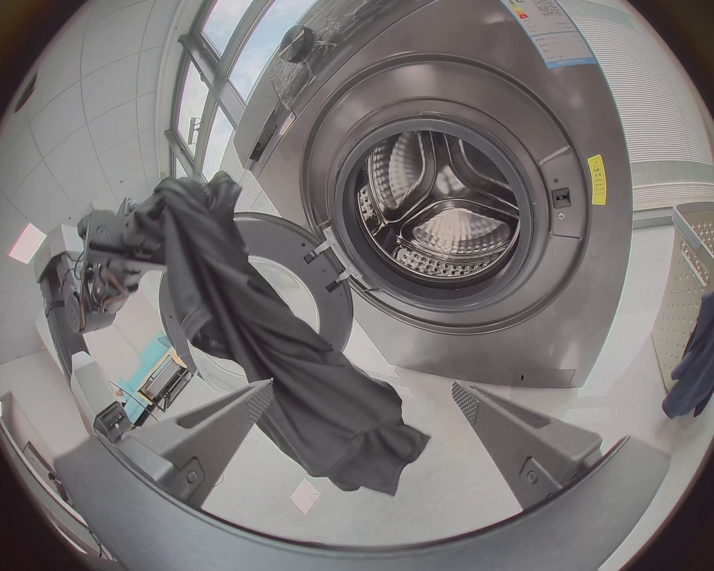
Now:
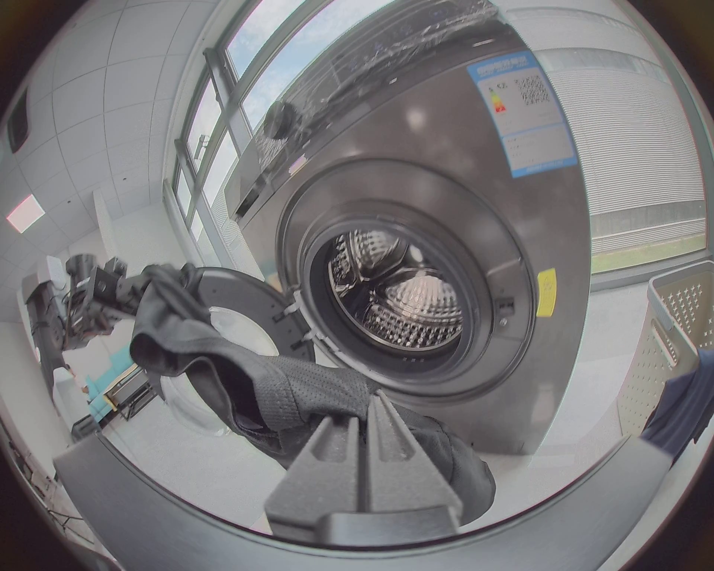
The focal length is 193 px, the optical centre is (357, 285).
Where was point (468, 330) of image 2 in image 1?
[526, 229]
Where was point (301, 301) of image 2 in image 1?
[332, 238]
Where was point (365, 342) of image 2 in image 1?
[406, 278]
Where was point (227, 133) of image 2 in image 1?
[218, 109]
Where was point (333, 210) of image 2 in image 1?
[366, 119]
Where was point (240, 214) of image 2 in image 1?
[255, 158]
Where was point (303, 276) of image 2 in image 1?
[335, 206]
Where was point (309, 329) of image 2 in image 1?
[343, 268]
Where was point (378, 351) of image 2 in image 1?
[420, 285]
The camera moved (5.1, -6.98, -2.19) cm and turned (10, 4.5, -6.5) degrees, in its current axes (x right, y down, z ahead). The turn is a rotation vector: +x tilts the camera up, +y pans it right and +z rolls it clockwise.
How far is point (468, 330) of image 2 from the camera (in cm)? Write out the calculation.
In image 1: (526, 229)
Lens distortion: too large to triangulate
Depth by eye ≈ 23.1 cm
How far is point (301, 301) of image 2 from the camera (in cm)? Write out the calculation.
In image 1: (332, 238)
Lens distortion: small
Corrected for the turn = (332, 238) rotated by (-10, -4.5, 6.5) degrees = (321, 269)
Parallax in y = 269 - 301 = -32 px
Pixels from centre = 269 - 285 = -16 px
Depth = (focal length * move down - pixels from centre * move ahead) / parallax = (193 * (-6.98) - (-16) * (-2.19)) / (-32) = (-1347.14 - 35.04) / (-32) = -1382.18 / (-32) = 43.2 cm
